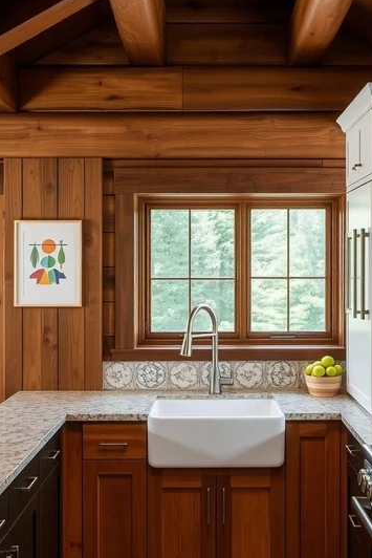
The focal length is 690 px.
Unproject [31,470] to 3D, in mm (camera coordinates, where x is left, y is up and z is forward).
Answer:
(556, -691, 2511)

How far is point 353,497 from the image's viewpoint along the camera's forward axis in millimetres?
2569

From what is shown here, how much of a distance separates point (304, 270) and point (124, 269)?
98 cm

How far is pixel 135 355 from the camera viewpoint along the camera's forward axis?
11.9 ft

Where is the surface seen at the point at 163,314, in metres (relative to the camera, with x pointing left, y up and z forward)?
(0.12, -0.19, 3.78)

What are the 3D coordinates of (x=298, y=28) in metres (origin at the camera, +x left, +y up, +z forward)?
(-0.50, 1.12, 3.05)

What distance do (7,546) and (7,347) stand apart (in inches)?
61.2

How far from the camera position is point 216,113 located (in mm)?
3566

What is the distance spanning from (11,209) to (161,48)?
44.6 inches

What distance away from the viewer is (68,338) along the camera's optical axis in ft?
11.8

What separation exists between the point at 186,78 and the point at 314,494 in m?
2.13

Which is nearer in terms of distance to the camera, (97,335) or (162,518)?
(162,518)

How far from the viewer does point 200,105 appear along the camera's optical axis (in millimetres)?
3534

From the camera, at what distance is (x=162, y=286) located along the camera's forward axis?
12.4 feet

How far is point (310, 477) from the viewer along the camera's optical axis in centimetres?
303

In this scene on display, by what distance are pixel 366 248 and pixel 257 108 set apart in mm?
1025

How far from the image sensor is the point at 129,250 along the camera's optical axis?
3.63 meters

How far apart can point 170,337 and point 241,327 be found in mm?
392

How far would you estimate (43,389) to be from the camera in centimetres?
360

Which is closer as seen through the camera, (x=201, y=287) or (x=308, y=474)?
(x=308, y=474)

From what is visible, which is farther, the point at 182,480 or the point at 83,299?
the point at 83,299
